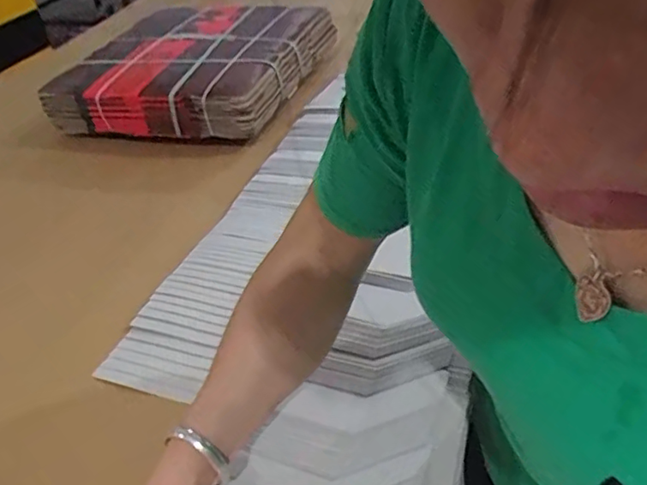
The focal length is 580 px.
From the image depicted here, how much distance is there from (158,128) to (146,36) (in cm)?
27.9

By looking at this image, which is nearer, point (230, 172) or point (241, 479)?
point (241, 479)

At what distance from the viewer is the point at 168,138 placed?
103.2 centimetres

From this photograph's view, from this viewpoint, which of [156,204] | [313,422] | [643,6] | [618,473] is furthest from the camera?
[156,204]

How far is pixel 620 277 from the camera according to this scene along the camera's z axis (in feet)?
0.728

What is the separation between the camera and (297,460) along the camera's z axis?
1.513 ft

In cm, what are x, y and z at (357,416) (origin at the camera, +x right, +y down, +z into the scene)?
(2.8, 14.7, 49.1)

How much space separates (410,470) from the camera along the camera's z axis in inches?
17.97

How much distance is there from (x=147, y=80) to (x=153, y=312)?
1.781ft

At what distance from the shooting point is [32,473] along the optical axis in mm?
604

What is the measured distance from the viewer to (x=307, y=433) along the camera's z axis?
1.570 feet

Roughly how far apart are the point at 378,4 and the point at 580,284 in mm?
167

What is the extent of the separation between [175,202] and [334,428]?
558 mm

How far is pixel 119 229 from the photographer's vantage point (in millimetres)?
857

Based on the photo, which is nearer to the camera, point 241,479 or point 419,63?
point 419,63

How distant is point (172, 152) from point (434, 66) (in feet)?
2.630

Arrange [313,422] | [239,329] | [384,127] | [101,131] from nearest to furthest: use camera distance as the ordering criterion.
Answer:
1. [384,127]
2. [239,329]
3. [313,422]
4. [101,131]

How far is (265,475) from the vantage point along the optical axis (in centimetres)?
45.1

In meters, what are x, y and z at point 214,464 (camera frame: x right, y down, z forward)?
(-0.073, 0.149, 0.385)

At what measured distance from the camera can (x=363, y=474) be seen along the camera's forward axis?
45.0cm

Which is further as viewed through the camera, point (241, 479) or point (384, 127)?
point (241, 479)

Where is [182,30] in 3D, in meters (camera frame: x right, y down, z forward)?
(-0.314, -0.471, 1.259)

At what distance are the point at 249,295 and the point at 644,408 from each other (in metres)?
0.265
